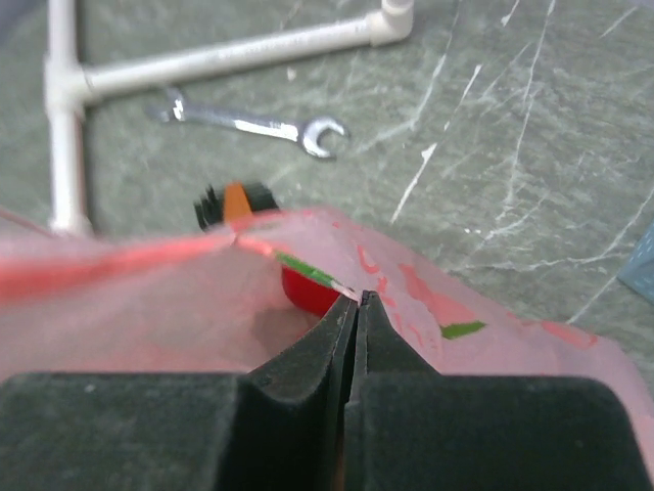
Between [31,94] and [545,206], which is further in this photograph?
[31,94]

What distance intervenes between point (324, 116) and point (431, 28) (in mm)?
165

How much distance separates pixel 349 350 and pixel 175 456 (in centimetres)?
6.7

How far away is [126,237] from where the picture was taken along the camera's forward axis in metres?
0.463

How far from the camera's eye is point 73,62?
1.647 ft

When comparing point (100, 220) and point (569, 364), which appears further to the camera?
point (100, 220)

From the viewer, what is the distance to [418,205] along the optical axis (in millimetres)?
434

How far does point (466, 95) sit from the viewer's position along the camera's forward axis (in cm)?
46.3

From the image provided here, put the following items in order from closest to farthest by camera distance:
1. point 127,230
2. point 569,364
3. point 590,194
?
1. point 569,364
2. point 590,194
3. point 127,230

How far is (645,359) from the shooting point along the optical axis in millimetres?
364

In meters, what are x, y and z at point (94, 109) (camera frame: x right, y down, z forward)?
(-0.253, -0.149, 0.513)

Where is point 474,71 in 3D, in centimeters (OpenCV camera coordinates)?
(16.2, -19.2, 47.0)

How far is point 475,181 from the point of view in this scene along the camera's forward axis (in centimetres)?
43.3

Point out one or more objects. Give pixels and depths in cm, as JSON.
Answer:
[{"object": "wrench", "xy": [247, 122], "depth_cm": 48.2}]

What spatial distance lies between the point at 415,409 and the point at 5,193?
1.892ft

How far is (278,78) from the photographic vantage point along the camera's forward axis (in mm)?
497

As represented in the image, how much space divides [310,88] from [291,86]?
0.021 m

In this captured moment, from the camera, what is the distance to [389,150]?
455 mm
